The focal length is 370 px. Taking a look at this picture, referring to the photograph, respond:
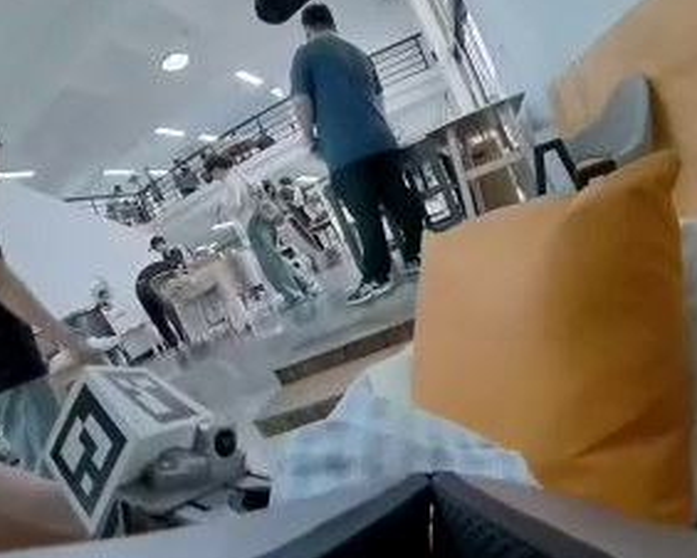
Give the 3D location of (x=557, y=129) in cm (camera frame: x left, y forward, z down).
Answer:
(-105.9, 167.4, -80.2)

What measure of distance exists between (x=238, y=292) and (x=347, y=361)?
183.4 centimetres

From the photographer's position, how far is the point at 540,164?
4.094 ft

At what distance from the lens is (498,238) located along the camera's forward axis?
0.406 m

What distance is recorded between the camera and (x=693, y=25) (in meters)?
0.549

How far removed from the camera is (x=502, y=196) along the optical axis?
9.414 feet

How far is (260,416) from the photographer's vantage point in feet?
5.796

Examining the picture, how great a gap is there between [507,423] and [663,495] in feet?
0.531

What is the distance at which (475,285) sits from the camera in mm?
411

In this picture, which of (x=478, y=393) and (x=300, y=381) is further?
(x=300, y=381)

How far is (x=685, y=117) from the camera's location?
0.711 meters

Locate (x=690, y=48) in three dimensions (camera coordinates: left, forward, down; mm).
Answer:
(-801, 590, -592)

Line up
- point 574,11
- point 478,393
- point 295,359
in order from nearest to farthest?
point 478,393 < point 574,11 < point 295,359

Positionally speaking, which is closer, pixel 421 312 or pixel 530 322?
pixel 530 322

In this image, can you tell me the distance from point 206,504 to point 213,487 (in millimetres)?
20

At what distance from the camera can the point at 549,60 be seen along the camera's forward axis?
5.026 feet

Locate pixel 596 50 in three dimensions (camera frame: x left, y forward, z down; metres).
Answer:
(-0.857, 1.040, -0.852)

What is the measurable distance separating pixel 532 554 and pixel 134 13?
730.9 cm

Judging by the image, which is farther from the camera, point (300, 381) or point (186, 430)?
point (300, 381)

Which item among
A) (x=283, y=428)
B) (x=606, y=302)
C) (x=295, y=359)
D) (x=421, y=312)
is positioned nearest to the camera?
(x=606, y=302)

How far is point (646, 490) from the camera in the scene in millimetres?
230

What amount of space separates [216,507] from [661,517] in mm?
353

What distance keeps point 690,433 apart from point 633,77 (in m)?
1.135
